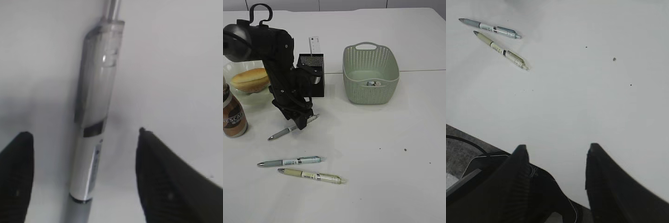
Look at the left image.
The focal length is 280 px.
[request] What's the left/right, up/down, in/out move that gets the jaws onto the pen at pixel (98,105)? Roughly is fine.
[reply] right by 6 mm / up by 19 mm / forward by 6 mm
